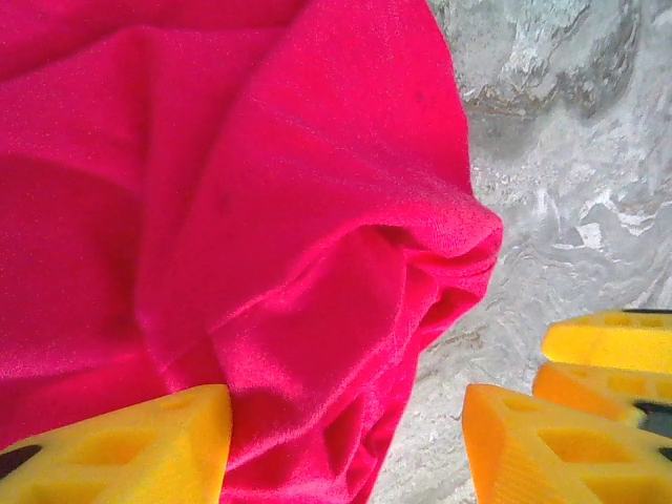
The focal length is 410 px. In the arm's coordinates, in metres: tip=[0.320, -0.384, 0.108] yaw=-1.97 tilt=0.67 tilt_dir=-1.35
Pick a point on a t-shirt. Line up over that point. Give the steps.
T-shirt: pixel (263, 242)
Going straight down, the gripper lands at: (331, 396)
Gap right in the picture ≈ -0.008 m
Gap up in the picture ≈ 0.036 m
Picture right, in the arm's axes = (cos(yaw), sin(yaw)) = (cos(-1.97), sin(-1.97)) = (-0.389, -0.921)
Picture up, in the arm's axes = (-sin(yaw), cos(yaw)) = (0.921, -0.389)
Move = gap right × picture right + gap up × picture up = -0.008 × (-0.389, -0.921) + 0.036 × (0.921, -0.389) = (0.036, -0.007) m
Goal = tip + move = (0.320, -0.384) + (0.036, -0.007) = (0.356, -0.391) m
Length of the move = √(0.036² + (-0.007)²) = 0.037 m
Lined up already (within 0.02 m)? 0.037 ≥ 0.02, so no
